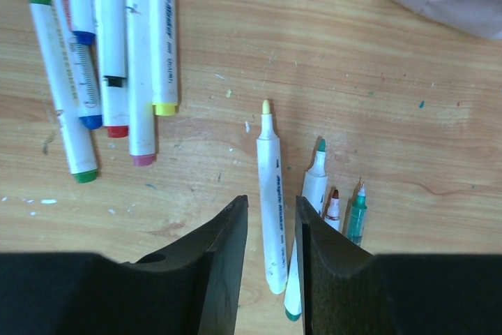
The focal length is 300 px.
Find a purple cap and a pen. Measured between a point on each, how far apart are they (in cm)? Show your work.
Purple cap: at (143, 160), depth ~ 16.4 cm
Pen: at (163, 36), depth ~ 15.0 cm
Gap in the image plane ~ 6.4 cm
Depth gap = 16.4 - 15.0 = 1.4 cm
Distance = sqrt(gap in the image plane**2 + depth gap**2) = sqrt(6.4**2 + 1.4**2) = 6.6 cm
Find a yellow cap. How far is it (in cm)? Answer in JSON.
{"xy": [163, 108], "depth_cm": 15.8}
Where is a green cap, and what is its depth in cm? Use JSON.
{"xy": [85, 177], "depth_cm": 16.7}
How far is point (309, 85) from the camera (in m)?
0.16
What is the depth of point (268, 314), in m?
0.19
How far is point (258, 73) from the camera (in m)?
0.16
